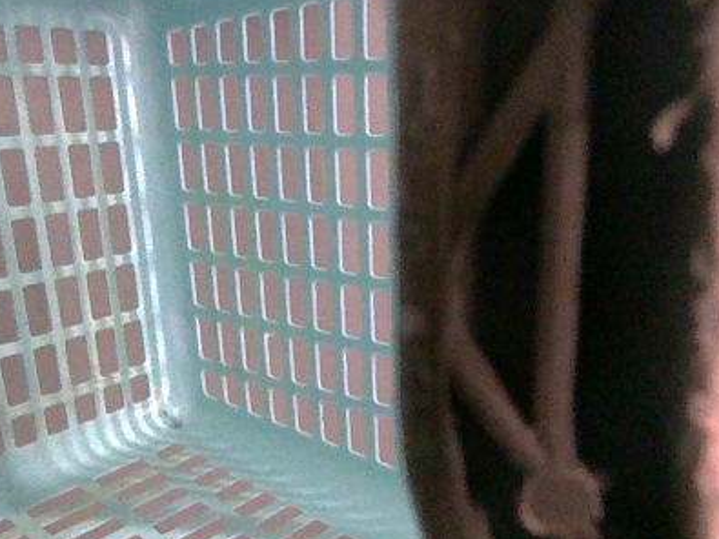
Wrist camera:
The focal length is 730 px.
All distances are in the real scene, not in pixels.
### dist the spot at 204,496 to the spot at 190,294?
95 millimetres

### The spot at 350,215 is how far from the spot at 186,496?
138 millimetres

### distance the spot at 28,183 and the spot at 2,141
18 millimetres

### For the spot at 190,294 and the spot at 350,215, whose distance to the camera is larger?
The spot at 190,294

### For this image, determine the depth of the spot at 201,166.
330 millimetres

